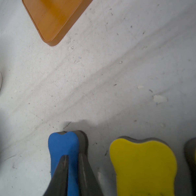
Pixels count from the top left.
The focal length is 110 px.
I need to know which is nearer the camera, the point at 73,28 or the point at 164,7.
The point at 164,7
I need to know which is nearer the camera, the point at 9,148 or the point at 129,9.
The point at 129,9
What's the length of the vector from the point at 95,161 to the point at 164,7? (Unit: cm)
13.9 cm
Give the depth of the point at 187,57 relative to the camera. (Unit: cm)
9.6 cm
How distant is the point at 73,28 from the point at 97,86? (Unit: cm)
7.9 cm
